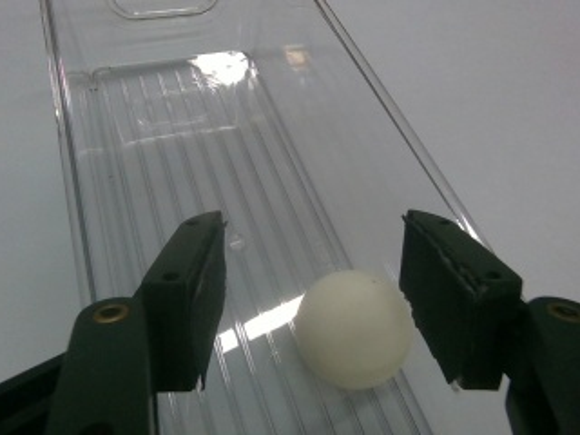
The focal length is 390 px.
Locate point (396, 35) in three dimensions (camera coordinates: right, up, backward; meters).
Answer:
(0.073, 0.126, -0.275)

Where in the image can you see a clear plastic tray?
(73, 209)

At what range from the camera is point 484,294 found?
2.75 inches

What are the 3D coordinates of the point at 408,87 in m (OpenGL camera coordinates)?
(0.074, 0.081, -0.248)

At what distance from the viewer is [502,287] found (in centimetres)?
7.0

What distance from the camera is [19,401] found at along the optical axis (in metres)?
0.062

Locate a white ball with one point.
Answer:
(354, 327)

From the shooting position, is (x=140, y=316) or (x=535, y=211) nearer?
(x=140, y=316)

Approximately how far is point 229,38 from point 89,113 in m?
0.099

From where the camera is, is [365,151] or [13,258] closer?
[13,258]

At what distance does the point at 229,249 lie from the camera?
0.572 feet

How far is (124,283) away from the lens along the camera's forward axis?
15.9cm

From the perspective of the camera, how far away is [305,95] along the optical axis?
0.759ft

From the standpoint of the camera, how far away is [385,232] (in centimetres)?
19.2

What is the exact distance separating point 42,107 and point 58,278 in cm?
9.6

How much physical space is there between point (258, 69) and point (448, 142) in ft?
0.392

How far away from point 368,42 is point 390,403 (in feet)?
0.725

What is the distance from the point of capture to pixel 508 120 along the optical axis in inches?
9.75

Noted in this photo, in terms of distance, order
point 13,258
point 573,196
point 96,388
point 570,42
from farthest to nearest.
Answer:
point 570,42 → point 573,196 → point 13,258 → point 96,388
